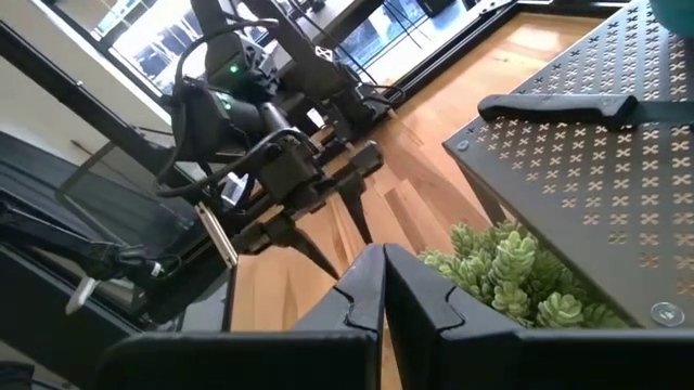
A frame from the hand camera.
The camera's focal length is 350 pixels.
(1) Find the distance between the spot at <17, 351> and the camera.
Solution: around 212cm
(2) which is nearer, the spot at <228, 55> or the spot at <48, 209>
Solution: the spot at <228, 55>
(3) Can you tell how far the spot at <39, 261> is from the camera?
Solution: around 220cm
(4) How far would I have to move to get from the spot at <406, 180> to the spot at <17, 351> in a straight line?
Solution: around 283cm
